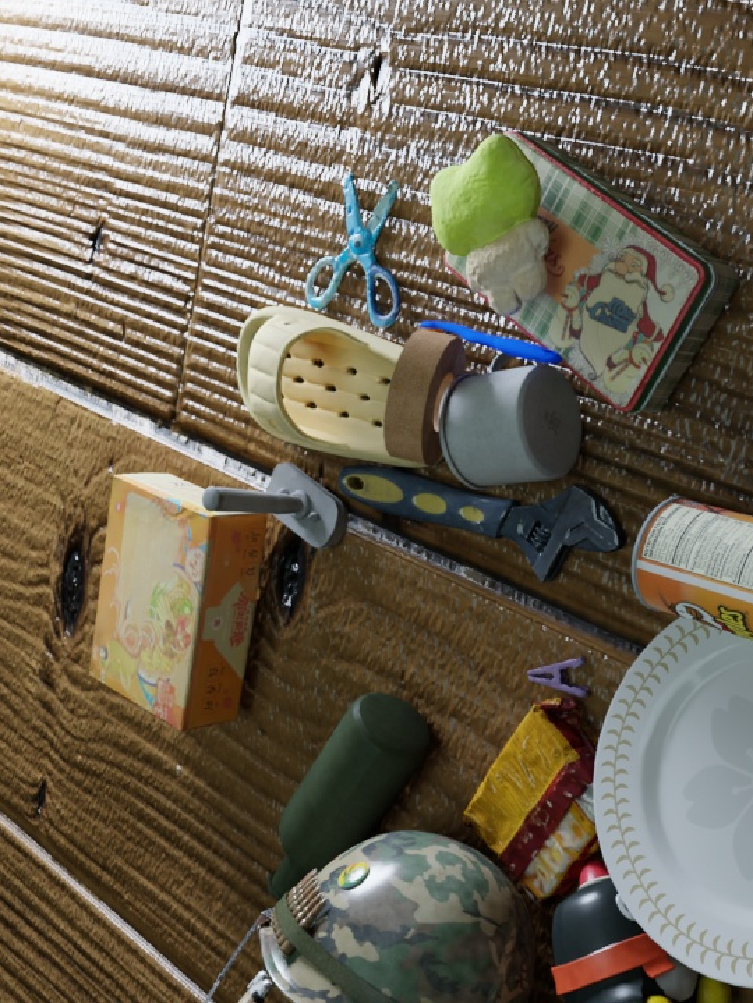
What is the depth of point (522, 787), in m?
0.892
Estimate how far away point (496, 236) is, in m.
0.842
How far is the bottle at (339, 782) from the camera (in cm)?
103.1
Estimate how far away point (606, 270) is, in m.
0.850
